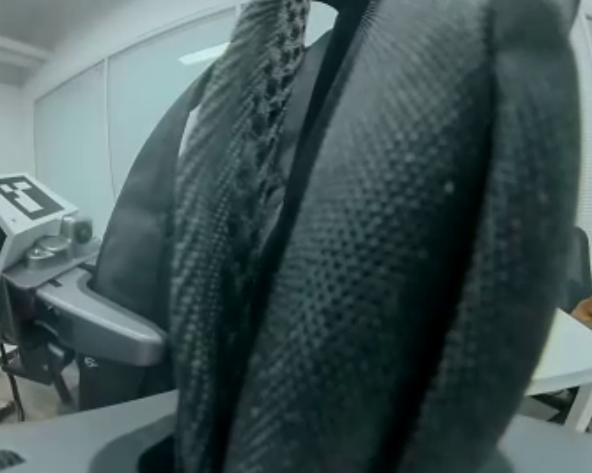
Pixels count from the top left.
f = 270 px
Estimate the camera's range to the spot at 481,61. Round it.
around 2 in
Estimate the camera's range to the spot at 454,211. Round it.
around 2 in
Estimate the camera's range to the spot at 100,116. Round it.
around 61 in
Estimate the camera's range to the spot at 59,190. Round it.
around 68 in
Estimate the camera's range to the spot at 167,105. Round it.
around 57 in
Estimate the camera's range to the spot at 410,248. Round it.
around 2 in
